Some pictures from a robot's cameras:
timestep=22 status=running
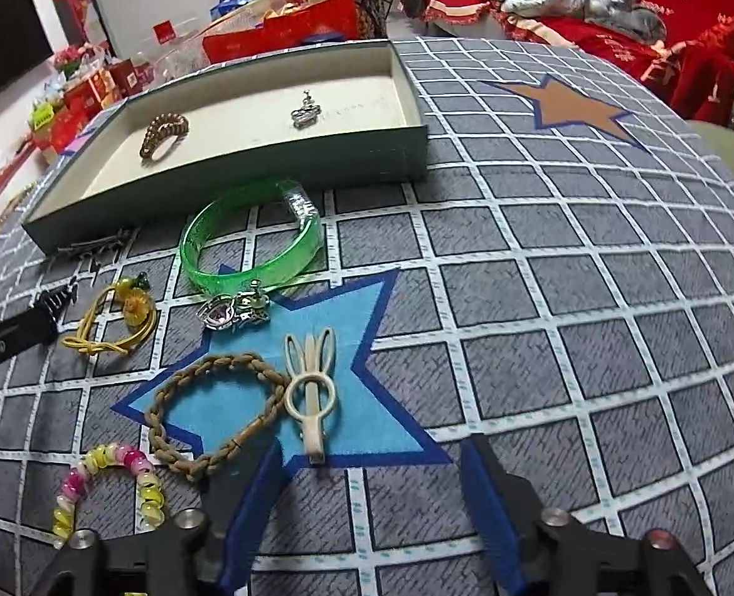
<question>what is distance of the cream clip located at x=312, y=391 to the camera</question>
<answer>about 135 millimeters</answer>
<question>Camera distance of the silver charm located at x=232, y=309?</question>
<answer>about 159 millimeters</answer>
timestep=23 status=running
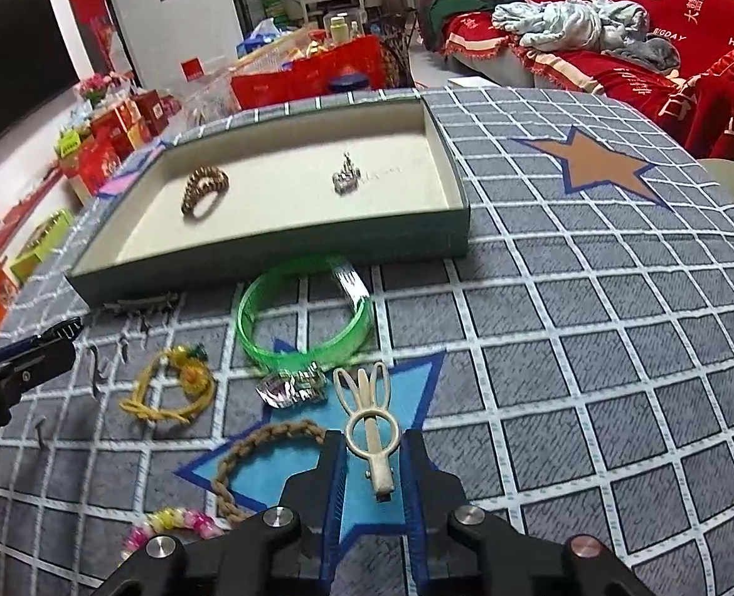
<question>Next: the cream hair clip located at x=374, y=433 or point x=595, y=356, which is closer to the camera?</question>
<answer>the cream hair clip located at x=374, y=433</answer>
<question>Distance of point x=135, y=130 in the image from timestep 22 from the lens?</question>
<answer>about 341 millimeters</answer>
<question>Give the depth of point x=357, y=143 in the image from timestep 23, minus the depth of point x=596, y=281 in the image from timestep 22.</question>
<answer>191 millimeters</answer>
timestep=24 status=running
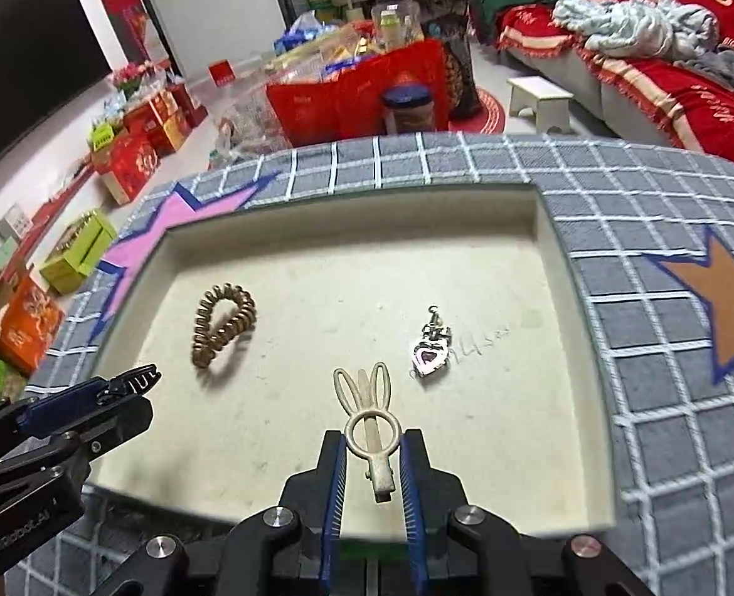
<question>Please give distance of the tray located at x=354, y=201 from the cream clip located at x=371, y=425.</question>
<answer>about 173 millimeters</answer>
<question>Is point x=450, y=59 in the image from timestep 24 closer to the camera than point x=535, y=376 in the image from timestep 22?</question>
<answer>no</answer>
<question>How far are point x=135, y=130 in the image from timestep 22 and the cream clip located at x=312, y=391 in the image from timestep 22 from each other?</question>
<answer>about 384 millimeters</answer>
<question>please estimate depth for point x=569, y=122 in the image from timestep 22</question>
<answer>about 262 millimeters</answer>
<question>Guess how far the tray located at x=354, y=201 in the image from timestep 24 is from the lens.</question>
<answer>about 260 millimeters</answer>
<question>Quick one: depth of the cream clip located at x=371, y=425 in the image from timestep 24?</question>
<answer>about 126 millimeters</answer>
